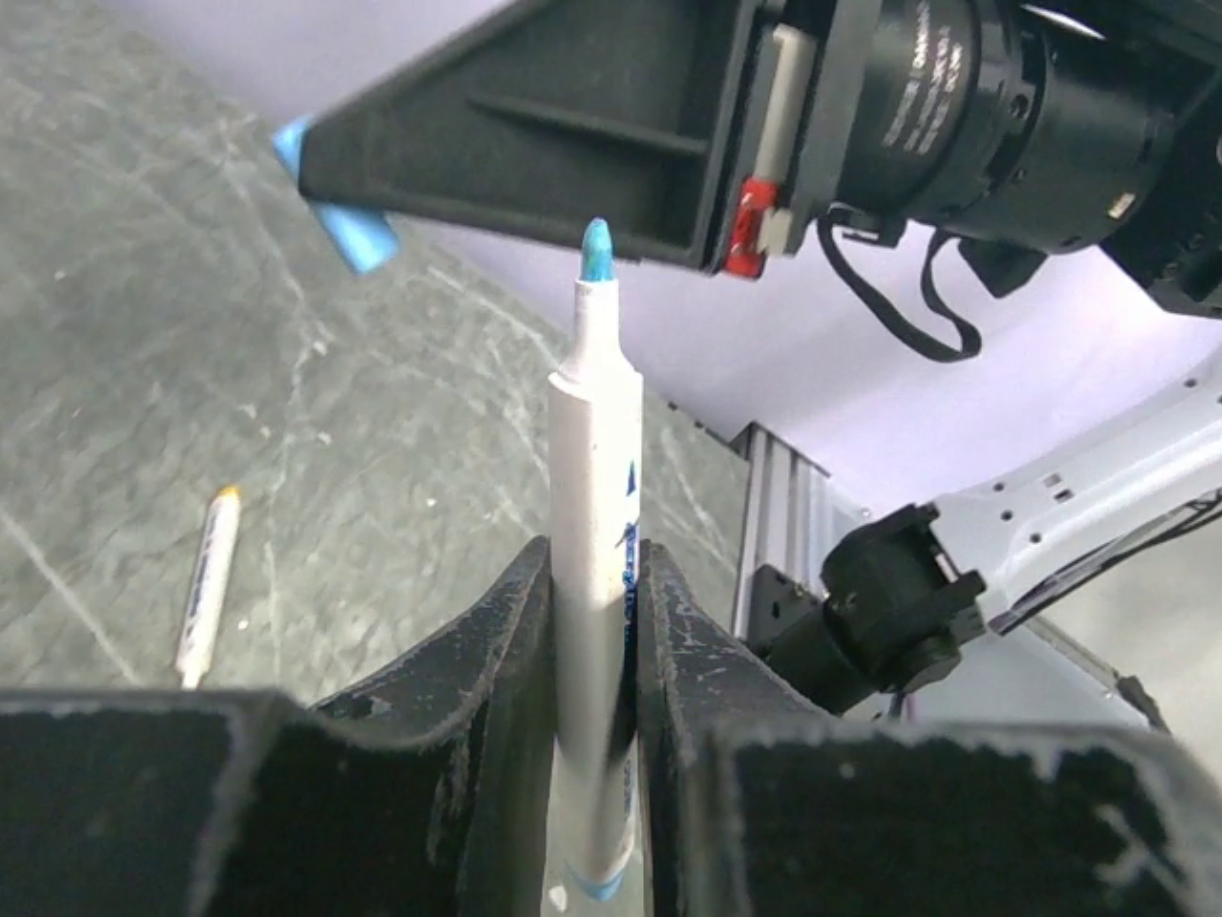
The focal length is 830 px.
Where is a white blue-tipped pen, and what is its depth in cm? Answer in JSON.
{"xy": [596, 390], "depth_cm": 10.3}
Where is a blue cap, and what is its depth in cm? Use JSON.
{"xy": [361, 234], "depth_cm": 16.8}
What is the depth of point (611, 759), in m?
0.125
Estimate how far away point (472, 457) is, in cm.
51.5
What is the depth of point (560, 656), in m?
0.120
